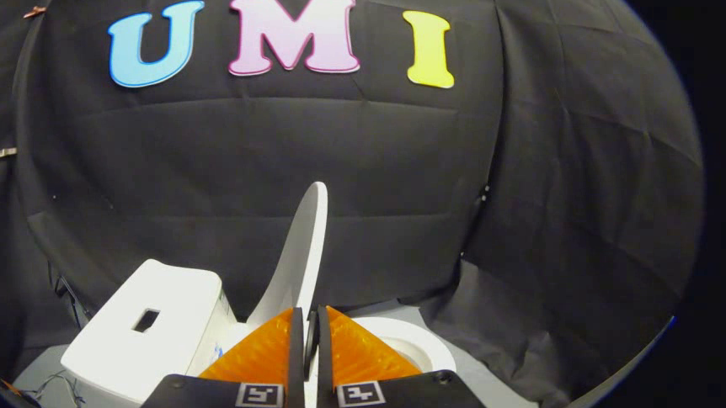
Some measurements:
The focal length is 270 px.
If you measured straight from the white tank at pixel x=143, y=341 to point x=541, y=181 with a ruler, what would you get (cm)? 117.5 centimetres.
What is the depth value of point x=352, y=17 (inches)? 25.2 inches.
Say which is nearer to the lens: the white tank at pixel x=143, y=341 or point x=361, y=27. The white tank at pixel x=143, y=341.
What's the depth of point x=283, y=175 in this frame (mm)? 807 millimetres.
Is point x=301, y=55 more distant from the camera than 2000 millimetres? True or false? False.
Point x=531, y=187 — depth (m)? 0.855 metres.
